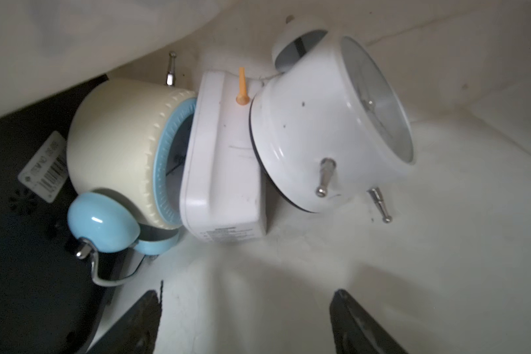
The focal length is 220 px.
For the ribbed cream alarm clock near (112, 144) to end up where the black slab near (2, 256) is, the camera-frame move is 1.3 in left, 1.8 in down and 0.8 in back.
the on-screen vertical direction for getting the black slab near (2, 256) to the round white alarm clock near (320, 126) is up
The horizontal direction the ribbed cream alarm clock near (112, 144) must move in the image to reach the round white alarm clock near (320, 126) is right.
